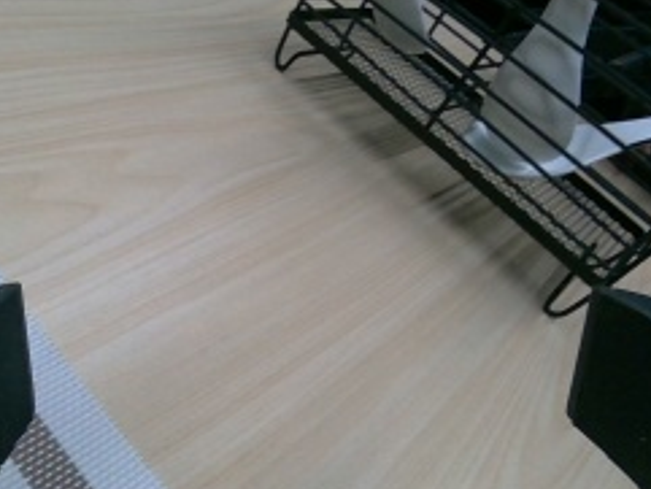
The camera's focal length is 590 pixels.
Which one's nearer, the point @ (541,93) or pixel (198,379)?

pixel (198,379)

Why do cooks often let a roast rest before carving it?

Resting helps the meat hold on to its juices when it is cut.

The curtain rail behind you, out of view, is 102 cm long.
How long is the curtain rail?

The curtain rail is 102 cm long.

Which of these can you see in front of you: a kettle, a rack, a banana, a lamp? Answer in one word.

Rack

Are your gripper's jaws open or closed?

They are open

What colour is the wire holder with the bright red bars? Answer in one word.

Black

